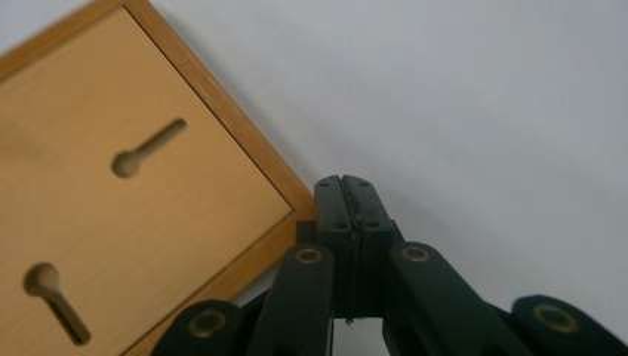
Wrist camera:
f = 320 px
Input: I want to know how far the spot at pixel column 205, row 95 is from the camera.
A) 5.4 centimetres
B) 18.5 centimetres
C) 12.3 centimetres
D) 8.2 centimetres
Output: C)
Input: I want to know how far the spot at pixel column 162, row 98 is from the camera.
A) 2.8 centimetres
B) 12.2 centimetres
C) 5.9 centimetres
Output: B)
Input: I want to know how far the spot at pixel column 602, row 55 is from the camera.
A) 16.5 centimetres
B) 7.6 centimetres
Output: A)
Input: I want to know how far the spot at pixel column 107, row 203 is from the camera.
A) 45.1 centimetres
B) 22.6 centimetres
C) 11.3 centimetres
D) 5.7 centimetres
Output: C)
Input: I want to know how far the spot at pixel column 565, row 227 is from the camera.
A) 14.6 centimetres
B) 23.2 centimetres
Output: A)
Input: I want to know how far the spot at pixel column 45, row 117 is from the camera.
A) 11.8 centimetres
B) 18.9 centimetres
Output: A)
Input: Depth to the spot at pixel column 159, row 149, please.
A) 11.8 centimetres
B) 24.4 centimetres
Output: A)
